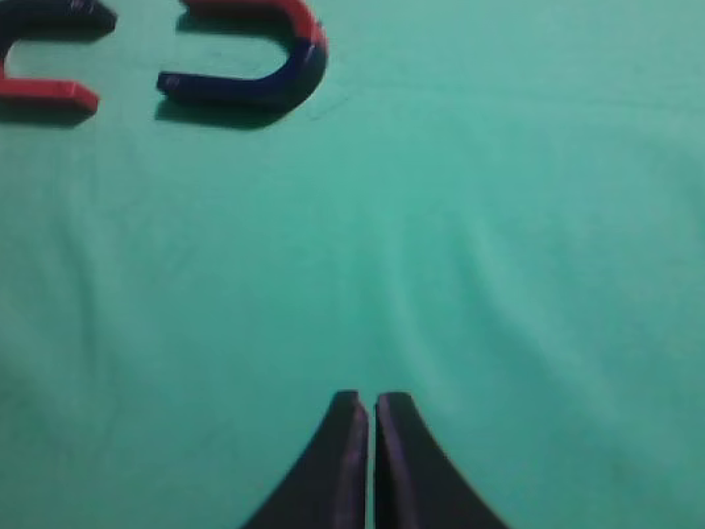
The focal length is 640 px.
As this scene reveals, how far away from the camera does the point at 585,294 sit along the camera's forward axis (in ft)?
0.984

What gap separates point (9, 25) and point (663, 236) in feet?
1.206

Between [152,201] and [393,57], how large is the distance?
14.7 cm

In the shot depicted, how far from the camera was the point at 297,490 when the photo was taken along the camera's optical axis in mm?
82

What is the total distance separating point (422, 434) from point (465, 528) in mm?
23

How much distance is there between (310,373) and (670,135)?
20.9 cm

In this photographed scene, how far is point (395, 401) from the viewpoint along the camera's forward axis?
4.45 inches

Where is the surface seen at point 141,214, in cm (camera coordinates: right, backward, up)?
(-10.9, -33.8, 2.6)

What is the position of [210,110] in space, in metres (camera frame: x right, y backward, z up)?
(-0.076, -0.346, 0.082)

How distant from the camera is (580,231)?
307 mm

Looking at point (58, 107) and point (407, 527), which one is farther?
point (58, 107)

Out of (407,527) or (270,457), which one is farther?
(270,457)

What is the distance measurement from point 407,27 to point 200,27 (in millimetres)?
115

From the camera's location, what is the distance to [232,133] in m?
0.341

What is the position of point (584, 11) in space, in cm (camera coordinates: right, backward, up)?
(12.1, -33.4, 13.3)

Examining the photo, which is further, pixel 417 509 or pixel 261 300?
pixel 261 300

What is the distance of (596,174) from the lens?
0.315 m

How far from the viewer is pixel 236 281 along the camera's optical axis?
12.65 inches

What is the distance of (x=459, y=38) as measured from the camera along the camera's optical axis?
0.342 metres

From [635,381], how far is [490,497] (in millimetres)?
82

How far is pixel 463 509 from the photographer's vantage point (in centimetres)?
7.8
